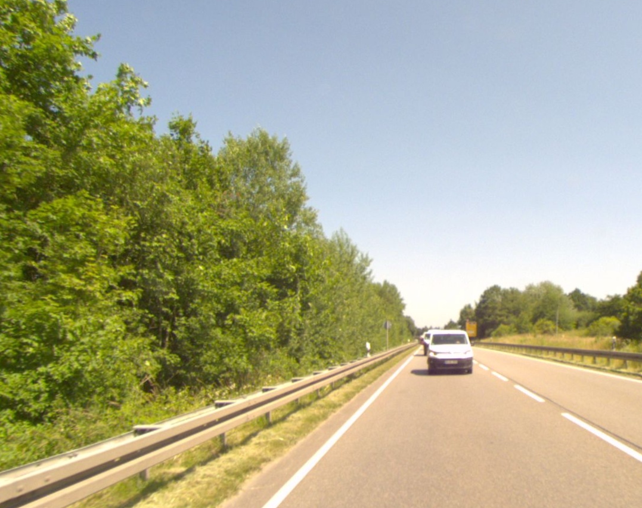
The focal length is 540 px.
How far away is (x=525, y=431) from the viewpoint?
8.17 metres

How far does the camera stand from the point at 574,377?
16917 millimetres

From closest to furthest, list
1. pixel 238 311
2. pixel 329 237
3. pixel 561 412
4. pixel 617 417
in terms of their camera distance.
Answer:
1. pixel 617 417
2. pixel 561 412
3. pixel 238 311
4. pixel 329 237

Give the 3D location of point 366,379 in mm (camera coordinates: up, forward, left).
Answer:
(-4527, 19271, -1721)

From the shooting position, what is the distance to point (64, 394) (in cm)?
925

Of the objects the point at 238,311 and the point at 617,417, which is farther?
the point at 238,311

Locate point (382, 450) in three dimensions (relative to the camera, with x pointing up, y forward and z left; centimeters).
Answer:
(-285, 757, -92)

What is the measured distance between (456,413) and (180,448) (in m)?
6.75

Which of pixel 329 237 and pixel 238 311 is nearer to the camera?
pixel 238 311

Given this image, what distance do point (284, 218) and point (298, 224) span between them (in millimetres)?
3430

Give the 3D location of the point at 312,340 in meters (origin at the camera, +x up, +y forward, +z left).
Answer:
(-3.50, 21.95, 0.19)

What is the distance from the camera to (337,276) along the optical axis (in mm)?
26295

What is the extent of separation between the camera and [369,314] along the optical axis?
3377 cm

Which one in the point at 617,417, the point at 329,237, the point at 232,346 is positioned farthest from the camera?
the point at 329,237

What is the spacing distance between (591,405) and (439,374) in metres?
10.6

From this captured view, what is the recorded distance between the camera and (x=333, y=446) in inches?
320

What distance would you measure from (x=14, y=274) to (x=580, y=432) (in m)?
9.08

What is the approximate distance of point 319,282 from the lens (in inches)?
1014

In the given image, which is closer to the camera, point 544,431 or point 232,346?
point 544,431

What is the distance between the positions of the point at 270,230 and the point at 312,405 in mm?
11707

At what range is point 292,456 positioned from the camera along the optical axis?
7.59 meters

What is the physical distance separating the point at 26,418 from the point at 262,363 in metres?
9.35

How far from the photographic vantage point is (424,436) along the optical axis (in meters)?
8.48
